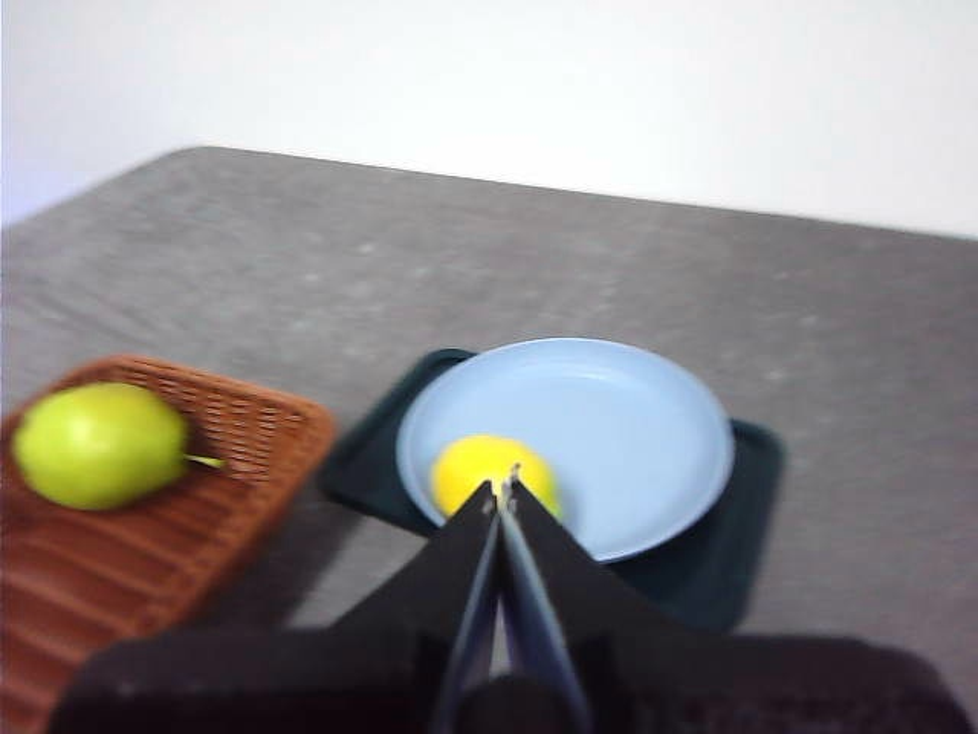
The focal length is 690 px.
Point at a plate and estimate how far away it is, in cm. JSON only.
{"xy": [633, 436], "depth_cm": 44.8}
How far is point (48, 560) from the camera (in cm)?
40.0
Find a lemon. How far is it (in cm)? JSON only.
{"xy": [474, 459], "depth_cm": 37.9}
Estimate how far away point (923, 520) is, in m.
0.40
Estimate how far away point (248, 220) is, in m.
0.78
